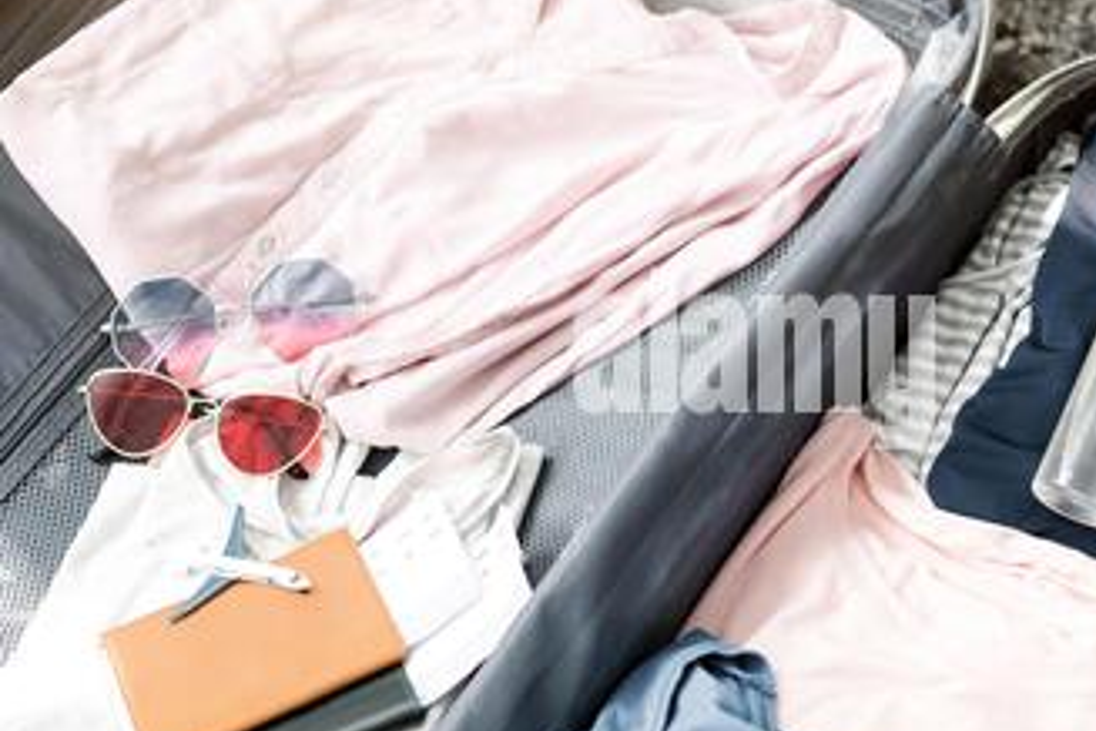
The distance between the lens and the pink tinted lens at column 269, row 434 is 4 feet.
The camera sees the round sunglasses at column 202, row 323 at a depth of 4 feet.
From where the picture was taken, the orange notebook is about 4 feet away.
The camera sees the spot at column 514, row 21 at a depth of 4 feet.
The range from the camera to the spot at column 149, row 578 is 4 feet.
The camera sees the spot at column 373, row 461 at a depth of 4 feet.
